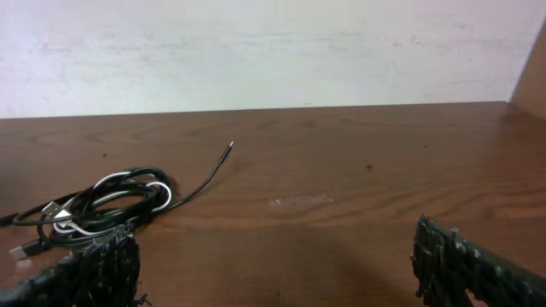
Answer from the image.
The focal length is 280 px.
- I need the actual distance from the point at (414, 176) to the coil near (112, 200), not the on-screen one. Report lengths in cm.
= 40.7
- distance camera the pale wall near (273, 51)
Report lengths in cm.
= 53.6
- Please tell me whether the point at (217, 173) or the point at (320, 67) is farther from the camera.
= point at (320, 67)
